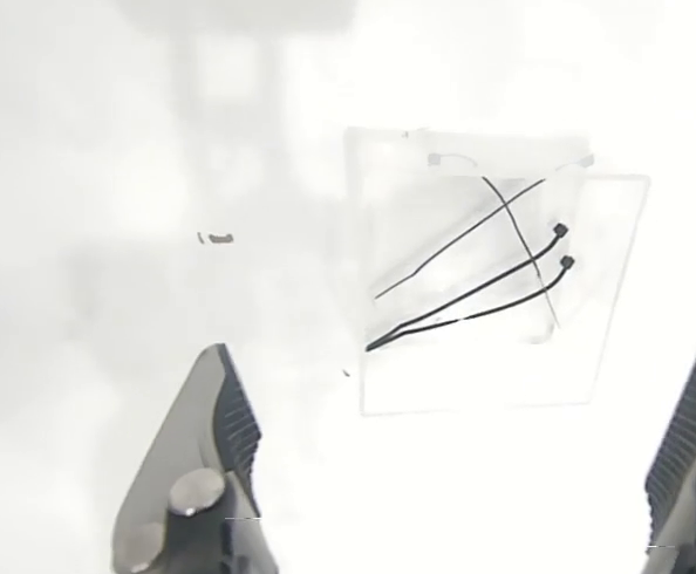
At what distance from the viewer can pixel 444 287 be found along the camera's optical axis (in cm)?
21.8

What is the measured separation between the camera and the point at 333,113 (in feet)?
0.617

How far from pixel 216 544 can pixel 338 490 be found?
20.2 cm

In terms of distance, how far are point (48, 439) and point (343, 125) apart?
184 millimetres

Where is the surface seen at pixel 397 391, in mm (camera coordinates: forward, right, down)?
(241, 25, 49)

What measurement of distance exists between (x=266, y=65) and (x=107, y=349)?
12.8cm

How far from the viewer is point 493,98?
7.23 inches

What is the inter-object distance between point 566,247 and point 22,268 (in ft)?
0.670

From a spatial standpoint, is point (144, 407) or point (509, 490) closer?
point (144, 407)

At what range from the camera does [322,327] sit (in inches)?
8.90

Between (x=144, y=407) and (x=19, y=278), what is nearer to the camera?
(x=19, y=278)

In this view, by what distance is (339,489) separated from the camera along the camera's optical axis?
0.881 ft

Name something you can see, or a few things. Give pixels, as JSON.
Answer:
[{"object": "flat clear tray", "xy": [607, 286]}]

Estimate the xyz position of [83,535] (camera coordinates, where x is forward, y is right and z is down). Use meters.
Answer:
(0.277, -0.122, 0.122)

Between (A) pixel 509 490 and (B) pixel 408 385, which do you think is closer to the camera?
(B) pixel 408 385

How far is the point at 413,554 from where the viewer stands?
0.965ft

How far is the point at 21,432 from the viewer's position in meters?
0.248

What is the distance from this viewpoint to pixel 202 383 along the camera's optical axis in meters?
0.113
